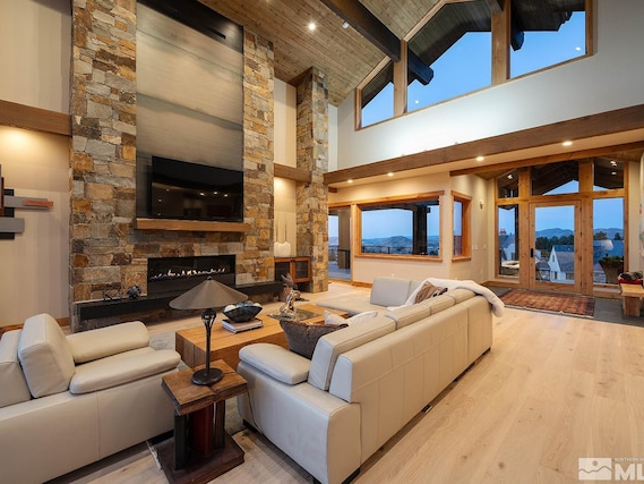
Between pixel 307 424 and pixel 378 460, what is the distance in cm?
60

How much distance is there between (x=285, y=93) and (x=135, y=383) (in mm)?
6969

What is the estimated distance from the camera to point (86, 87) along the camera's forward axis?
12.8 feet

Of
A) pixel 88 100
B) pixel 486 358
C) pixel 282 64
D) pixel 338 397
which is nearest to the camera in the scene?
pixel 338 397

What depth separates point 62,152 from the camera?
4141 mm

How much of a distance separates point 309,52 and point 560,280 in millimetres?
7734

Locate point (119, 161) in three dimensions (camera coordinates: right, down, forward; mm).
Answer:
(-2870, -1135, 4166)

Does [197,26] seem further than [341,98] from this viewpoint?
No

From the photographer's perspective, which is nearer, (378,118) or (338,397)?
(338,397)

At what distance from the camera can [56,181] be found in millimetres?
4091

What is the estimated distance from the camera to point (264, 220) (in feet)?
19.5

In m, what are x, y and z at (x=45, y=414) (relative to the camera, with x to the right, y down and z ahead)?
(-1.40, 0.87, 1.47)

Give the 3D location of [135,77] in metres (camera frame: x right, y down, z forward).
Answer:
(-2.74, -2.40, 4.33)

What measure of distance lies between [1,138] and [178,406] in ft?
15.1

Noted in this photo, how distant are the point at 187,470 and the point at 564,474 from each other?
2.06 m

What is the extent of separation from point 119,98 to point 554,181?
29.4 feet

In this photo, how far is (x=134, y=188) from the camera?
4312 millimetres

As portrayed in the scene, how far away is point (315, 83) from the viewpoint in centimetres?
700

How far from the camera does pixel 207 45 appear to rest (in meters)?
5.21

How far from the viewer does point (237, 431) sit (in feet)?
6.68

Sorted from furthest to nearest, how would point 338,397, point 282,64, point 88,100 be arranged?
point 282,64 > point 88,100 > point 338,397

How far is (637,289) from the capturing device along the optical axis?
499 centimetres

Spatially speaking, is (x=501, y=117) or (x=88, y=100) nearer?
(x=88, y=100)
